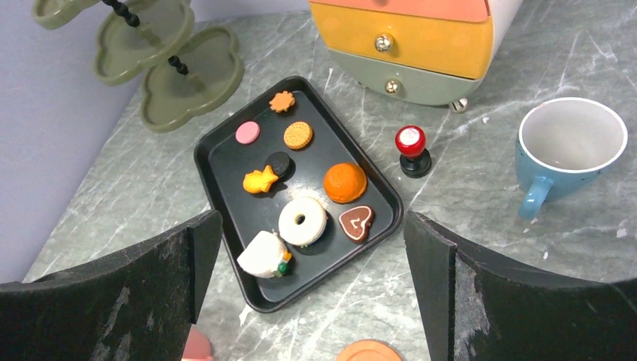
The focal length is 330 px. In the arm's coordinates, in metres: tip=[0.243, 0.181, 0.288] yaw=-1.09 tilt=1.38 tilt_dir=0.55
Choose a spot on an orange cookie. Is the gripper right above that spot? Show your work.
Orange cookie: at (299, 133)
Going straight down, the gripper lands at: (400, 302)
Gap right in the picture: about -0.130 m
Gap up in the picture: about 0.262 m
Picture right, in the arm's axes = (cos(yaw), sin(yaw)) = (cos(-1.09), sin(-1.09)) = (0.462, -0.887)
Picture up, in the arm's axes = (-sin(yaw), cos(yaw)) = (0.887, 0.462)
Move = gap right * picture right + gap up * picture up = -0.130 * (0.462, -0.887) + 0.262 * (0.887, 0.462) = (0.172, 0.236) m
Target = tip + move = (0.243, 0.181) + (0.172, 0.236) = (0.415, 0.417) m
Distance to move = sqrt(0.172^2 + 0.236^2) = 0.292 m
Lined up (within 0.02 m)? 0.292 >= 0.02, so no
